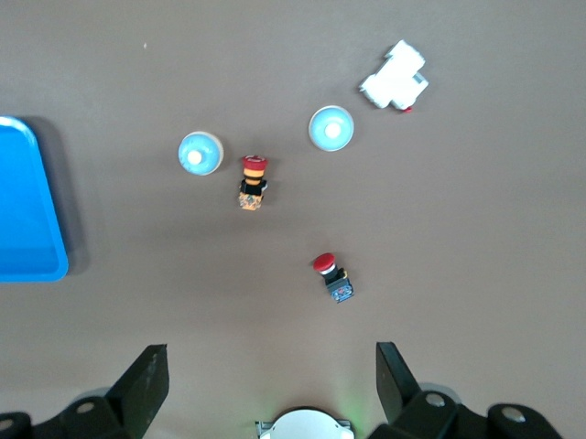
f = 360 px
Query: Does reaching the blue dome seen at (330, 123) mean moving the hand left or right?
Result: right
Query: How far does the blue dome seen at (330, 123) lie from the point of view of this shot in centimetres?
Result: 48.0
Query: How much higher or lower than the tool line is the blue dome seen at (330, 123), as seen by the wrist camera in centimetres? Count down as positive.
Result: -15.4
